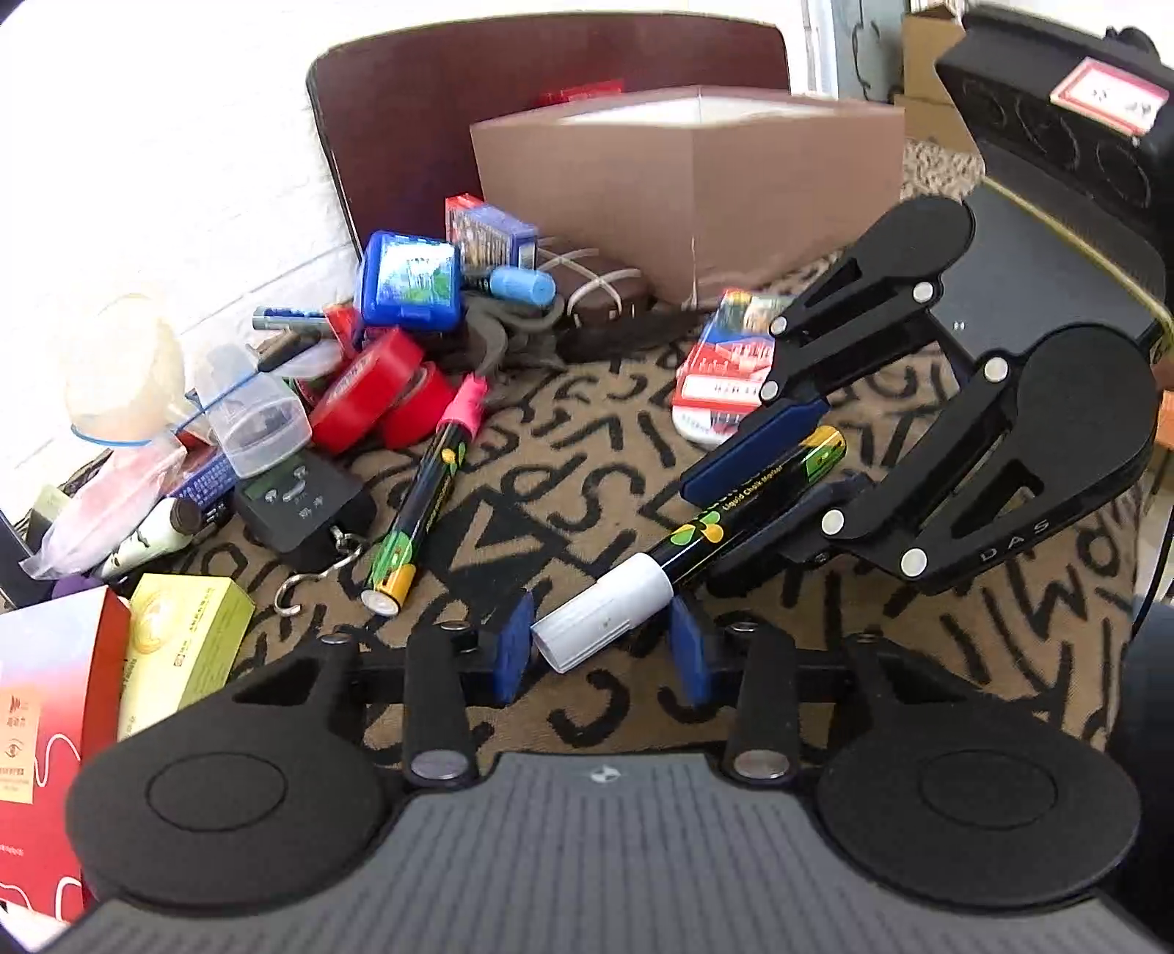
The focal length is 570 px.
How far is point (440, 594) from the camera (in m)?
0.192
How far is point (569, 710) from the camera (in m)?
0.155
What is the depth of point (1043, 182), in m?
0.090
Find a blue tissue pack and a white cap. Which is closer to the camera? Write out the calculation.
Blue tissue pack: pixel (409, 276), depth: about 26.2 cm
White cap: pixel (637, 588), depth: about 15.0 cm
Depths: 15.0 < 26.2
Answer: white cap
